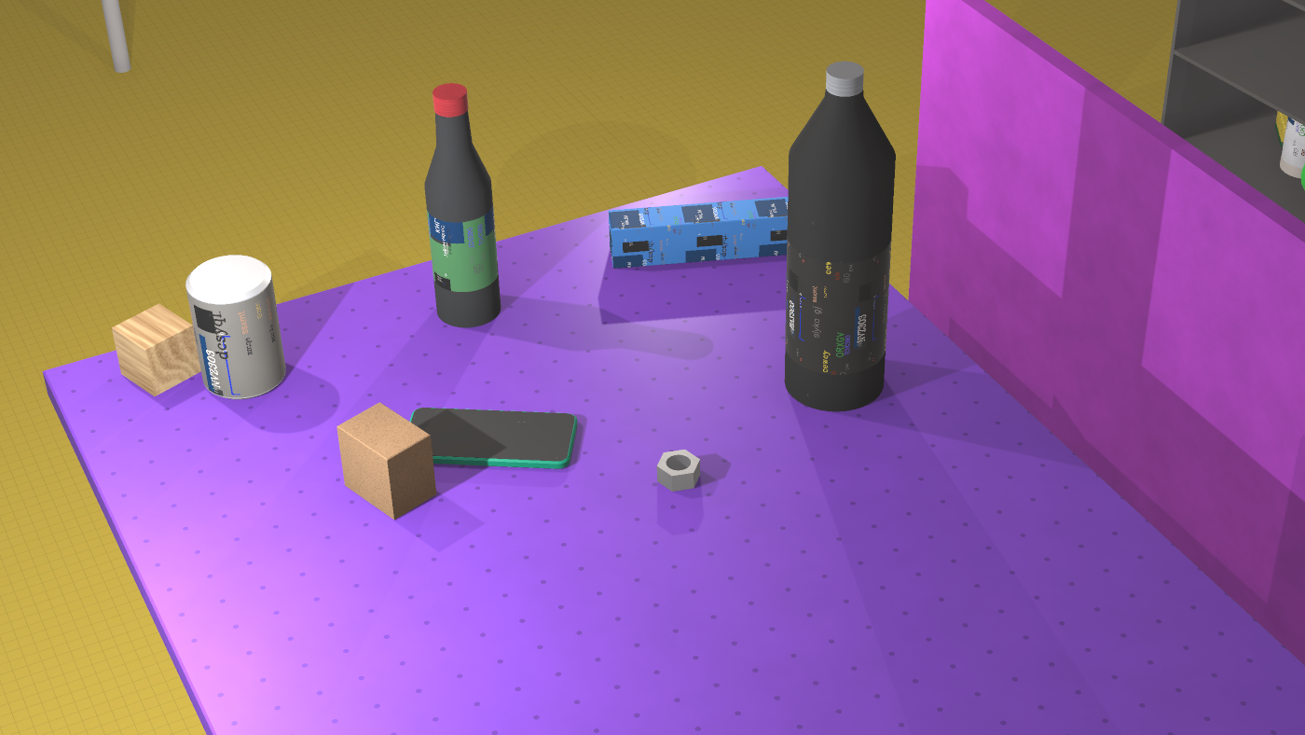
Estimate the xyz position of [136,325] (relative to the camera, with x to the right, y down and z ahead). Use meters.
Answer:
(-0.460, -0.038, 1.900)

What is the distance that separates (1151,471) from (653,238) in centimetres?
53.4

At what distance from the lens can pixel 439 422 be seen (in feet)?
6.058

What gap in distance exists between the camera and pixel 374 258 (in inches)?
125.56

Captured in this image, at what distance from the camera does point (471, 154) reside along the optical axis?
1890 millimetres

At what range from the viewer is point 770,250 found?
2.056 metres

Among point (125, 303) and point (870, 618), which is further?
point (125, 303)

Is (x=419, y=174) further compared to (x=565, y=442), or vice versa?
(x=419, y=174)

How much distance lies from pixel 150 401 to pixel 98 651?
2.380 feet

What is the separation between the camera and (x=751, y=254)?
205.6cm

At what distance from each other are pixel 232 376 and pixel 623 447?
352 mm

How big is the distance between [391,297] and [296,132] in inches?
61.09

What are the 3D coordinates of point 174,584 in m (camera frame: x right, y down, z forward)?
(-0.380, 0.172, 1.696)

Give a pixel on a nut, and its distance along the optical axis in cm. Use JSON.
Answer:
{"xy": [679, 470], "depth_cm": 177.1}

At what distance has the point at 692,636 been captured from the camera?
1.635 m

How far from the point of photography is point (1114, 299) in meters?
2.044

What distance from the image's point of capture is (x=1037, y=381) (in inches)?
87.19

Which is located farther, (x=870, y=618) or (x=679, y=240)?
(x=679, y=240)

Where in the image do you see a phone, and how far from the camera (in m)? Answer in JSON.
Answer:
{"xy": [498, 436], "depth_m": 1.828}
